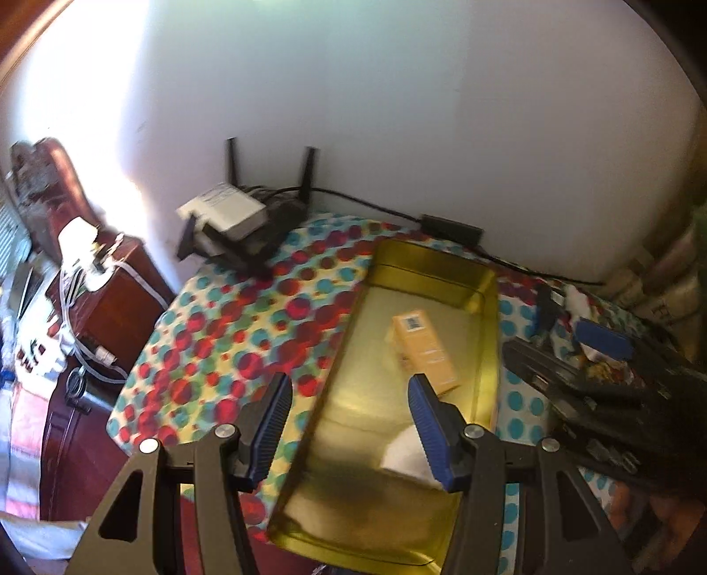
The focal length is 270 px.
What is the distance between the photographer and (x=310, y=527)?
182mm

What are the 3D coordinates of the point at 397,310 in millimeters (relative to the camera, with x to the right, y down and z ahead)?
(58, 7, 319)

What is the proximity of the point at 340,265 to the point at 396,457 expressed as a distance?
0.248 m

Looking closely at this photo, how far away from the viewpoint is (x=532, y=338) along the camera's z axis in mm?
286

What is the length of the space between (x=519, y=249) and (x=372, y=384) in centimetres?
31.9

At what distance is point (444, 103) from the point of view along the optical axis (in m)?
0.247

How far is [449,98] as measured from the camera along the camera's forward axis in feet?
0.786

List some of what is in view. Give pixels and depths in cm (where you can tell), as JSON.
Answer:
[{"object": "wooden nightstand", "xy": [111, 292]}, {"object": "gold metal tray", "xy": [486, 319], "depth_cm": 29.0}, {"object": "orange box", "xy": [424, 350], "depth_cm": 23.2}]

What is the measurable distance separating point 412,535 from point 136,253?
0.988 meters

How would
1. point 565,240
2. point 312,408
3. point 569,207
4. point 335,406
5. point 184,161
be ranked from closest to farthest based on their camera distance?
1. point 312,408
2. point 335,406
3. point 569,207
4. point 565,240
5. point 184,161

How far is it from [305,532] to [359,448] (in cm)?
10.0

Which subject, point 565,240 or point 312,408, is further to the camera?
point 565,240

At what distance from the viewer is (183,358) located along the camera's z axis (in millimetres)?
275

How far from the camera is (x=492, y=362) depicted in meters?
0.237

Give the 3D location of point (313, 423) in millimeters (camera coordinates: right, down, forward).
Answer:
(-31, 104, 222)

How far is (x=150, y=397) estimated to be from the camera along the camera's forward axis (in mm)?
243

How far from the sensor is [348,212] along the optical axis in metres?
0.422

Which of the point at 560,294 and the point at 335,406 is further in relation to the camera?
the point at 560,294
